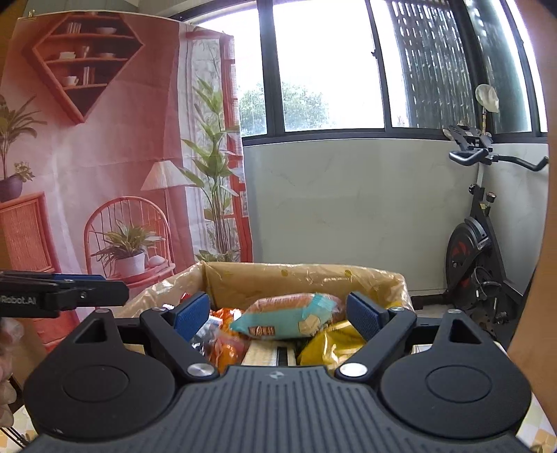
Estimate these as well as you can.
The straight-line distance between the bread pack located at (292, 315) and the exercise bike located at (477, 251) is 113.0 centimetres.
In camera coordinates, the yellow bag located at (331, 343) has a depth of 20.1 centimetres.
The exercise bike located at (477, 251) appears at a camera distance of 92.4 centimetres.
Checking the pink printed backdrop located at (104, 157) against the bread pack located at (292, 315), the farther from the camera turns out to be the pink printed backdrop.
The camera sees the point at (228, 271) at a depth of 37.4 centimetres.
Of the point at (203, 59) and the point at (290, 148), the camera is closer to the point at (203, 59).
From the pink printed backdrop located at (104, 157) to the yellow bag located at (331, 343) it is 103.1 centimetres.
